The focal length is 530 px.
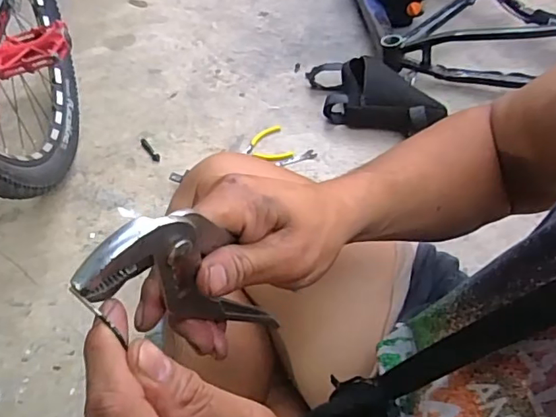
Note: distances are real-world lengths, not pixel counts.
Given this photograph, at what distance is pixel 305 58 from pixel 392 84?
277 mm

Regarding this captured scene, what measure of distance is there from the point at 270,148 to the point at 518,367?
2.410 feet

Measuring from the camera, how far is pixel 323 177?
3.201ft

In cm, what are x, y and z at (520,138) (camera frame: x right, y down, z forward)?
(19.2, -5.5, 43.6)

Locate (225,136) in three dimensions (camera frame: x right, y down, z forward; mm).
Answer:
(-107, -144, 1069)

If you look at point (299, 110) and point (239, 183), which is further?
point (299, 110)

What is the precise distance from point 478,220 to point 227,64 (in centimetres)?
89.9

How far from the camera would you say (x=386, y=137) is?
1048 millimetres

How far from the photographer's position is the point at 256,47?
1303 mm

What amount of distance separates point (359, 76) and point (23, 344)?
2.580 feet

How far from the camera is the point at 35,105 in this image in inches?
40.83

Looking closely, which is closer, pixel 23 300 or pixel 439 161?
pixel 439 161

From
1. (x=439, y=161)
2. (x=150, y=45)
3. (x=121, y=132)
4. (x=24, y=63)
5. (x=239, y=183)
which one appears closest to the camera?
(x=239, y=183)

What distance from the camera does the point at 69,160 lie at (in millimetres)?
994

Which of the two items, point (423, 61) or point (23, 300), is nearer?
point (23, 300)

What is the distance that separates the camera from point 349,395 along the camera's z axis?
0.419 m

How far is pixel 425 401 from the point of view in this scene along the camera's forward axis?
0.410 m

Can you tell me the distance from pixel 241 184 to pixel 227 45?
1095 millimetres

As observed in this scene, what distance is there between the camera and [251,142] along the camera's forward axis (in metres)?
1.045

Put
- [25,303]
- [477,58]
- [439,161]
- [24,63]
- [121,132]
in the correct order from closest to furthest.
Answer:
1. [439,161]
2. [24,63]
3. [25,303]
4. [121,132]
5. [477,58]

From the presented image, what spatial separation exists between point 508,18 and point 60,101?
1061mm

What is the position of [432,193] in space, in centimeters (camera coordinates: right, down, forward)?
(11.9, -1.1, 41.8)

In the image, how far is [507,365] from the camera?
13.74 inches
